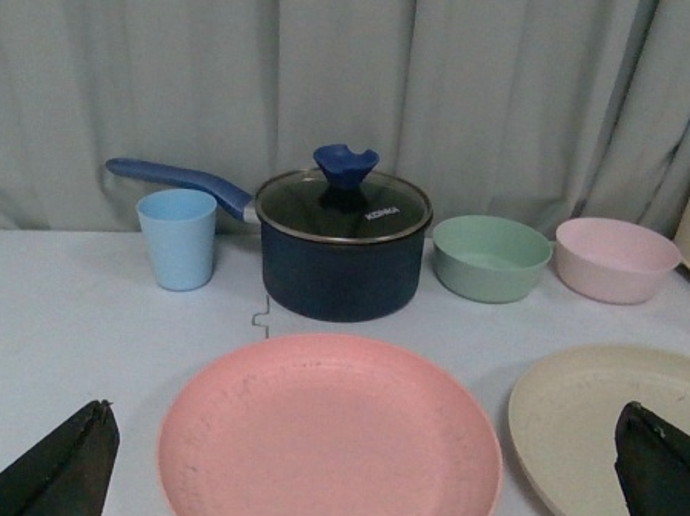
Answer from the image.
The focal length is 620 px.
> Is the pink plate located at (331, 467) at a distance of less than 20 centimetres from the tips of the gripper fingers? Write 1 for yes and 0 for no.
0
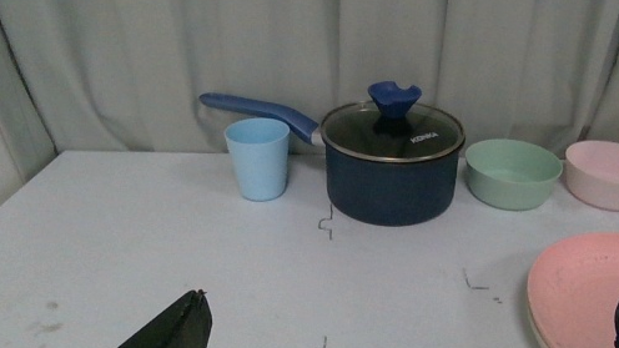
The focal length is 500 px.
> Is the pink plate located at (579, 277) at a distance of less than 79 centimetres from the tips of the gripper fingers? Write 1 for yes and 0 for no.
1
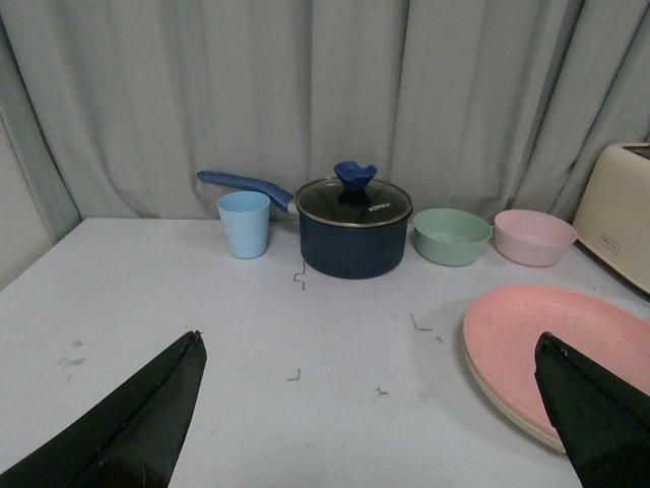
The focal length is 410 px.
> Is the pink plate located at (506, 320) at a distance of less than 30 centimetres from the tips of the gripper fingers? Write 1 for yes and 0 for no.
0
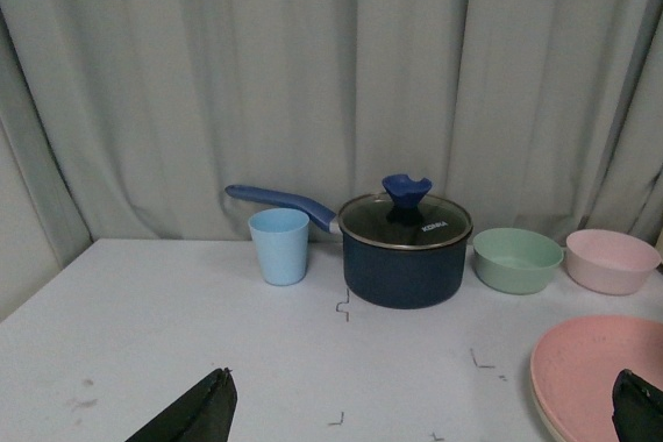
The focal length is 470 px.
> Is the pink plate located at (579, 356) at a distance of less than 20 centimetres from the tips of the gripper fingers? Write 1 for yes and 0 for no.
0
